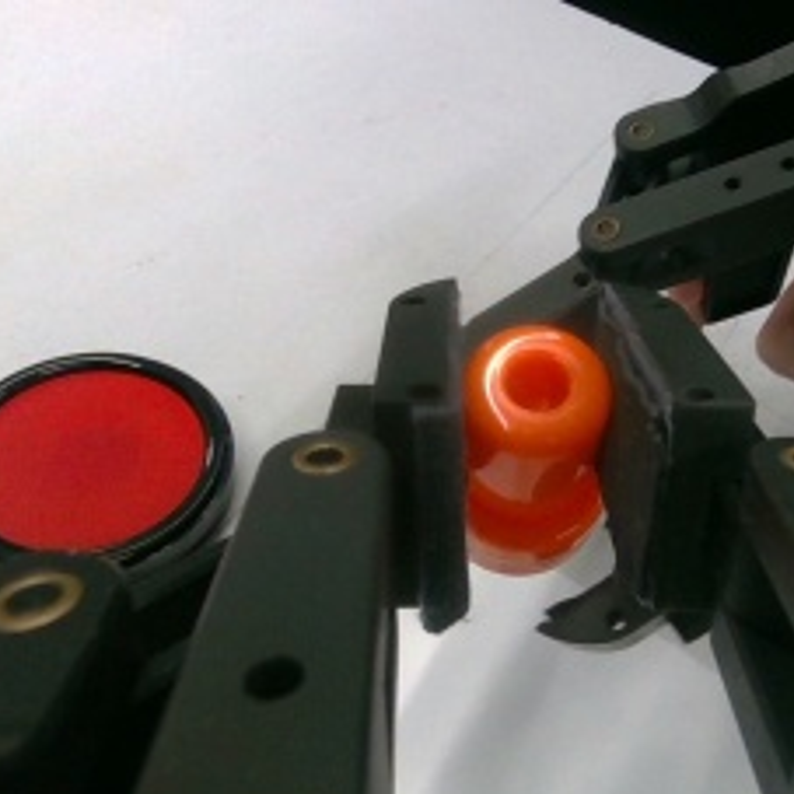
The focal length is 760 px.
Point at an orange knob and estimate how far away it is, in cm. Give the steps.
Pixel: (533, 376)
Opposite edges: (538, 327), (538, 568)
Span in pixels = 568 - 327 = 241 px
Physical span ≈ 3.6 cm
Depth = focal length · physical span / span in pixels = 760 · 3.6 / 241 = 11.4 cm
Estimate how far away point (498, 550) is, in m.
0.112
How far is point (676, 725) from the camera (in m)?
0.187
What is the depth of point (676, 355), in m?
0.093
